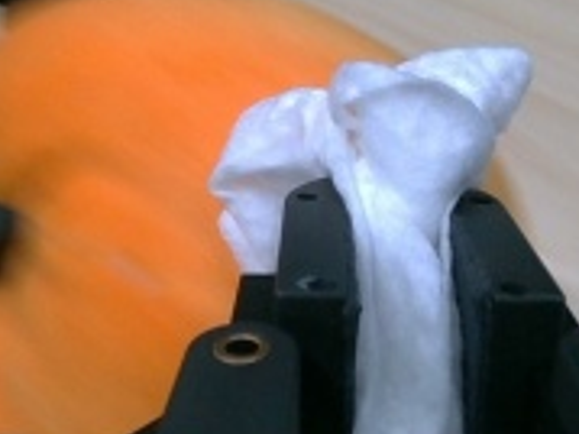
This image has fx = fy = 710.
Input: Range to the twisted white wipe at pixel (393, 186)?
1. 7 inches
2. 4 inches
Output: 2
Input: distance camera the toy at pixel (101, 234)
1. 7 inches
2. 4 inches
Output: 2
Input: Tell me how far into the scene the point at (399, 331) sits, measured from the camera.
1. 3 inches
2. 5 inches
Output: 1
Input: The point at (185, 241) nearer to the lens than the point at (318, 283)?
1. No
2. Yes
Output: 1
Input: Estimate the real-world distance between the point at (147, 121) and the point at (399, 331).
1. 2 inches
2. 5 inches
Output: 1
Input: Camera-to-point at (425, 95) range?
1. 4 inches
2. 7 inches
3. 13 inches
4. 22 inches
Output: 1
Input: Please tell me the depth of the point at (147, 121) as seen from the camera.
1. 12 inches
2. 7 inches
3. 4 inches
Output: 3
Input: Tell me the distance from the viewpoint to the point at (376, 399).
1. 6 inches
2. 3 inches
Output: 2
